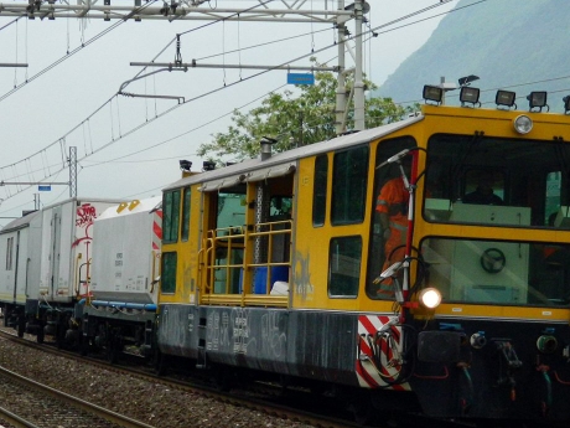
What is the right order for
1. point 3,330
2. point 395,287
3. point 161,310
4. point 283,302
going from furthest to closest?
1. point 3,330
2. point 161,310
3. point 283,302
4. point 395,287

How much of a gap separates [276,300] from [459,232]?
3141 mm

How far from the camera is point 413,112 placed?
12.4 meters

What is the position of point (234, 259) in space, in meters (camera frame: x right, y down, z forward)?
(-0.65, 0.59, 16.14)

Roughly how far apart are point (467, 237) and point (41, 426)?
5.77 meters

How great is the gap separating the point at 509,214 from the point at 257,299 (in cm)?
404

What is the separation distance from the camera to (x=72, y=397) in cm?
1751

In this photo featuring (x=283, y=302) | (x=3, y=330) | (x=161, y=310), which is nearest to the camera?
(x=283, y=302)

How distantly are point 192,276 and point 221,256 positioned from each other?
41.4 inches

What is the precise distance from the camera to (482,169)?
11985 mm

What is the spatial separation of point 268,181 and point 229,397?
353 cm

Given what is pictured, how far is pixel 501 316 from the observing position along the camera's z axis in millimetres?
11830

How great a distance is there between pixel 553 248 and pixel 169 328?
325 inches

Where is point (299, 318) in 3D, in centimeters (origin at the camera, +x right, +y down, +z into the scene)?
(16, 113, 1349)

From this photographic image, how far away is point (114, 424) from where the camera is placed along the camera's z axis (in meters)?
14.7

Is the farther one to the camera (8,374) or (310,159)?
(8,374)

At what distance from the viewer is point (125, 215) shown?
24852 mm

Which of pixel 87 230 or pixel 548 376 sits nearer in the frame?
pixel 548 376

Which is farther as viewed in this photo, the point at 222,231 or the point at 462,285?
the point at 222,231

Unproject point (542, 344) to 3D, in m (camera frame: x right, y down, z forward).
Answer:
(2.45, 1.24, 11.77)

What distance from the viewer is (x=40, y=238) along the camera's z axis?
33.7 metres

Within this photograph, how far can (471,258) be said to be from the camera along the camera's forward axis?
11897 mm

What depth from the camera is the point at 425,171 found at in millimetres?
11682
